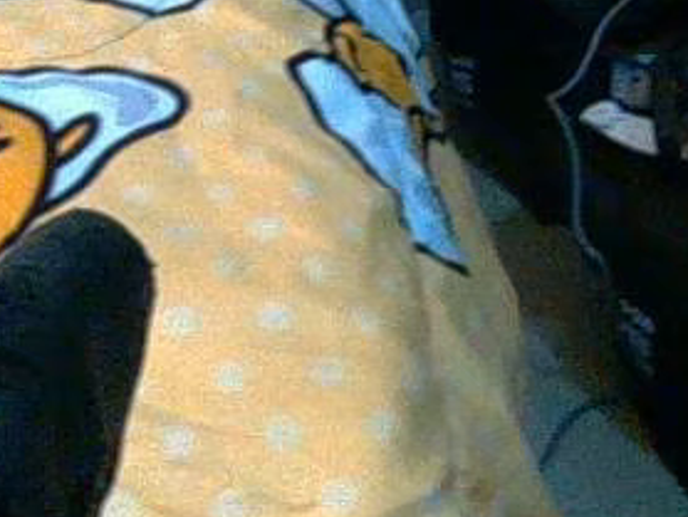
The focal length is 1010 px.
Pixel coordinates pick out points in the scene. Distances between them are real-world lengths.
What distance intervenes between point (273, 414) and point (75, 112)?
165mm

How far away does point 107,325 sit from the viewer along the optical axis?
0.295 feet

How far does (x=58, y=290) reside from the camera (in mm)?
86

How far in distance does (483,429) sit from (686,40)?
752 millimetres

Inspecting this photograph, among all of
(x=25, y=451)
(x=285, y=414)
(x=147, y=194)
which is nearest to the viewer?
(x=25, y=451)

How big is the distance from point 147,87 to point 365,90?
100 mm

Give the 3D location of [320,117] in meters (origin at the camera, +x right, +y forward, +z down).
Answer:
(-0.010, 0.411, -0.058)

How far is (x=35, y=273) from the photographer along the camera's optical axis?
8.7 centimetres

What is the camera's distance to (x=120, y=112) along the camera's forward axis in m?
0.395

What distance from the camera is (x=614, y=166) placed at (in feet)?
3.042

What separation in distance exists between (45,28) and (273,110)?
0.124 metres

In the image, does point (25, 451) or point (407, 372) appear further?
point (407, 372)

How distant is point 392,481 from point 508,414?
98 millimetres

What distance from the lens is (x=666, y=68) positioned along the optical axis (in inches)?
36.98

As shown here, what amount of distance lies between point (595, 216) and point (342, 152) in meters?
0.589

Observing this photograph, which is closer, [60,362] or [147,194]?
[60,362]

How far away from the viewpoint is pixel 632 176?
0.913m

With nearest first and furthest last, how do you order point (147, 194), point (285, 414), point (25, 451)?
point (25, 451) < point (285, 414) < point (147, 194)

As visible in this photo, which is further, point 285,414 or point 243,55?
point 243,55

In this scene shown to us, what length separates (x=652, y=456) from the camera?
99.5cm

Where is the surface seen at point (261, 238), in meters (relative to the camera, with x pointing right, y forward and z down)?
(-0.029, 0.348, -0.007)

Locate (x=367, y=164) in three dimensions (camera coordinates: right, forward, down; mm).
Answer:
(9, 402, -37)

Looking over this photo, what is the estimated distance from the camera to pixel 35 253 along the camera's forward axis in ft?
0.299
